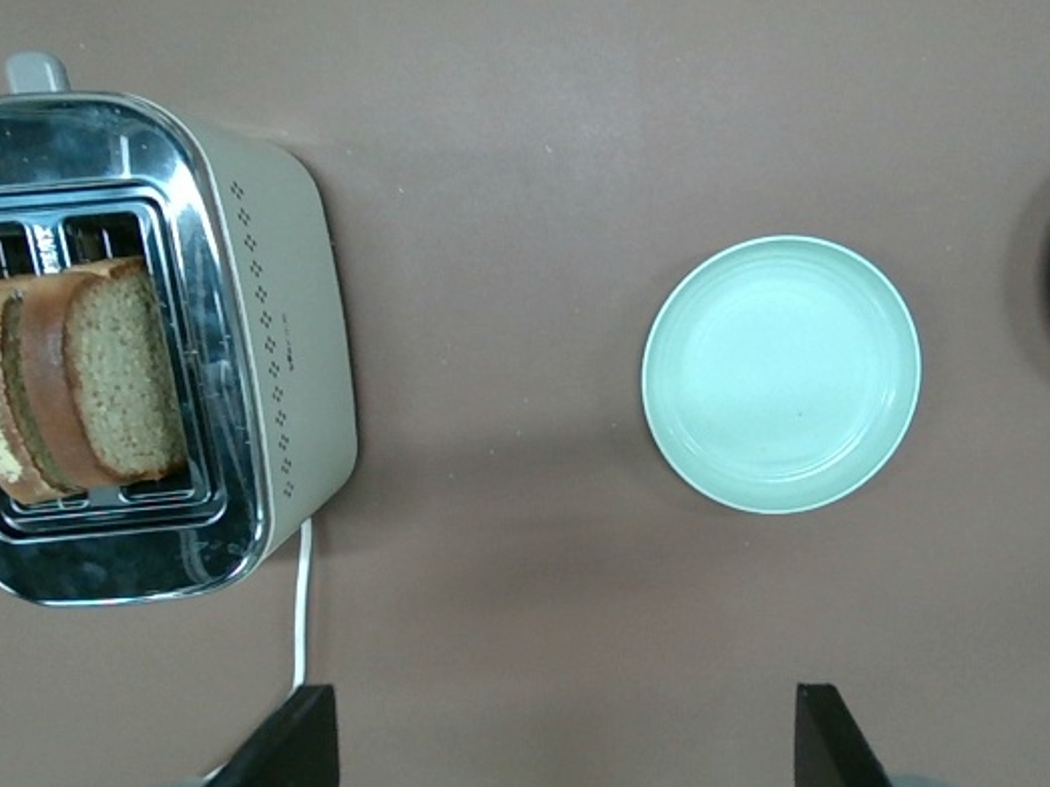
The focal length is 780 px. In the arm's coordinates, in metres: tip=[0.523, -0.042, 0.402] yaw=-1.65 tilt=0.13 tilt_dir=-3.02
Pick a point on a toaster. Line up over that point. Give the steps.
Toaster: pixel (83, 177)
Where the gripper would land: (589, 370)
Error right in the image ≈ -0.228 m
Error up in the image ≈ 0.127 m
Image right, in the arm's axes = (cos(yaw), sin(yaw)) = (cos(-1.65), sin(-1.65)) = (-0.079, -0.997)
Image up, in the arm's axes = (-sin(yaw), cos(yaw)) = (0.997, -0.079)
Move = error right × image right + error up × image up = -0.228 × (-0.079, -0.997) + 0.127 × (0.997, -0.079) = (0.145, 0.217) m
Target = tip + move = (0.523, -0.042) + (0.145, 0.217) = (0.668, 0.175) m
Length of the move = √(0.145² + 0.217²) = 0.261 m
Lined up before moving (within 0.02 m)? 0.261 ≥ 0.02, so no
